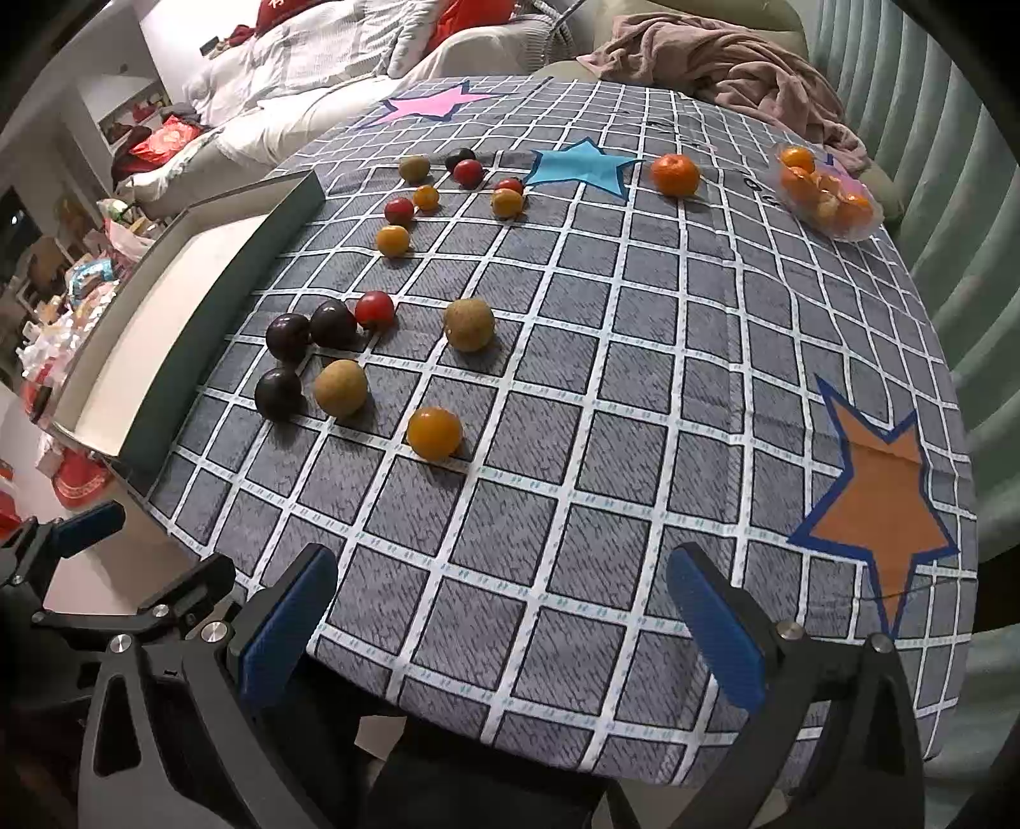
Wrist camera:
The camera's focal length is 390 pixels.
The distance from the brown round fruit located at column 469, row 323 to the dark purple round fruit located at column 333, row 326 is 3.1 inches.
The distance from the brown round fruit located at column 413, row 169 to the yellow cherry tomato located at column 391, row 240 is 4.4 inches.
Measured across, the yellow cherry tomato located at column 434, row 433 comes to 0.9 inches.
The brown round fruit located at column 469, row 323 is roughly 0.9 inches across.
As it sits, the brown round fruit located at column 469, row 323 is 0.8 inches tall.
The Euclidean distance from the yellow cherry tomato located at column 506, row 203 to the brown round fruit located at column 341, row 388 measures 6.6 inches.
